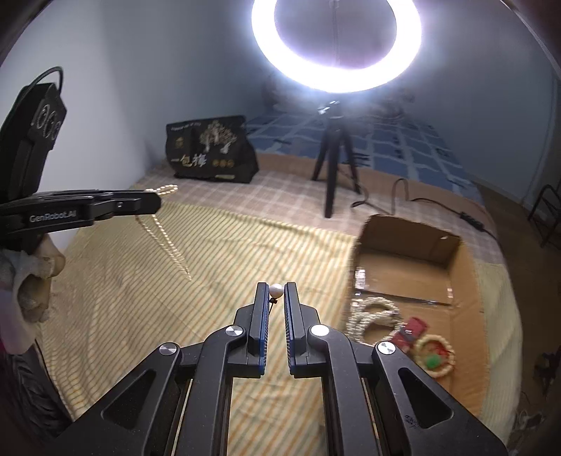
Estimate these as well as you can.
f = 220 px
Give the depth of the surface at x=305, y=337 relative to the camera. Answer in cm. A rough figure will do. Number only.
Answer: 8
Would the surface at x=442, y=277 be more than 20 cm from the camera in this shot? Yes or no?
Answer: yes
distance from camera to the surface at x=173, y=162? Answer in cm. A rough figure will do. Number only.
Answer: 49
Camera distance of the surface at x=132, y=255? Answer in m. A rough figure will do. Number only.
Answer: 0.33
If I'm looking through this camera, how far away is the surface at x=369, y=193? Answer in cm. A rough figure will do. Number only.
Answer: 43
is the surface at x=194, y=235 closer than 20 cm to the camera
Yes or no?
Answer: no
